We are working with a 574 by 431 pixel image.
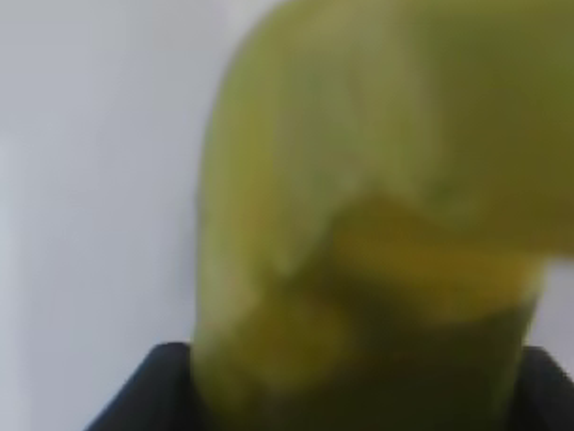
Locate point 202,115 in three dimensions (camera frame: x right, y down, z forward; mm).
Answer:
(-18, -22, 201)

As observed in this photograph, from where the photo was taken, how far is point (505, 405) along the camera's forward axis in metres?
0.10

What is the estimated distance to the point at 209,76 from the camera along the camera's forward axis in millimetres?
201

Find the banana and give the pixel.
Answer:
(484, 164)

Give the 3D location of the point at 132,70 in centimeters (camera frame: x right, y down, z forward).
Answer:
(-3.3, -3.1, 19.7)

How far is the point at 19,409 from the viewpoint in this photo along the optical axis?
0.650 ft

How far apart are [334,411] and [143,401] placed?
0.02 meters

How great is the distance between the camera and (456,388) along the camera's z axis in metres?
0.10

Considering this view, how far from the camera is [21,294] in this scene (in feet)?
0.64

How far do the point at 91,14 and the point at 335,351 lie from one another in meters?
0.12

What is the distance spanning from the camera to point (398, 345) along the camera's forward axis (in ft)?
0.33

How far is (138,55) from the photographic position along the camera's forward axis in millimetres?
197

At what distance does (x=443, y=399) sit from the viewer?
0.10 metres

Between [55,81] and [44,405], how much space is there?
6.8 centimetres
